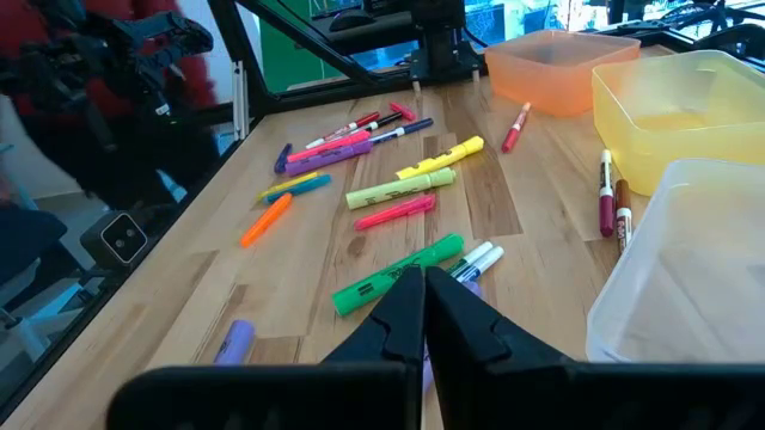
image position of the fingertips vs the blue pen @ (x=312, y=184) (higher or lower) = lower
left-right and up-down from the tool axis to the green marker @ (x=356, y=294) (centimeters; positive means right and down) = [-3.7, 10.6]
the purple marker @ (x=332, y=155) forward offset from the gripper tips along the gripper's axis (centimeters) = 42.2
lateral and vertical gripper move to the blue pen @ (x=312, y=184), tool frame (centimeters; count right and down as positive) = [-10.6, 7.5]
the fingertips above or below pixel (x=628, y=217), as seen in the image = below
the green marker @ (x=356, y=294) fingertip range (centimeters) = 19.7
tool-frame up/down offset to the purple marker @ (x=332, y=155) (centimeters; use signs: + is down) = 5.3
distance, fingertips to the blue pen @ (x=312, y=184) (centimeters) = 38.4
